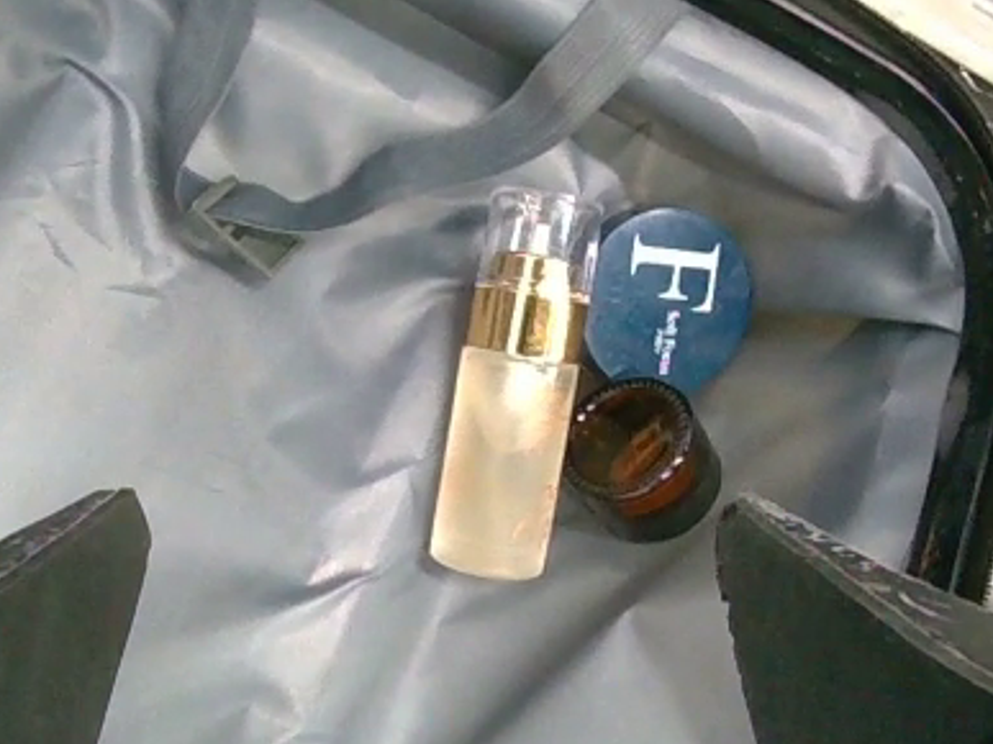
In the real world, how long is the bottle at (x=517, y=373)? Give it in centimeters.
I'd put the bottle at (x=517, y=373) at 11.9 centimeters.

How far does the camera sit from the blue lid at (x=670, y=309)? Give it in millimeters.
Approximately 334 millimeters.

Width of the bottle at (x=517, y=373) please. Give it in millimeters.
The bottle at (x=517, y=373): about 37 millimeters.

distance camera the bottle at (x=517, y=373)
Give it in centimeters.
Maybe 30.4 centimeters.

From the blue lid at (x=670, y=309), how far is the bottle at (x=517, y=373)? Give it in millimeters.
Straight line: 65 millimeters.

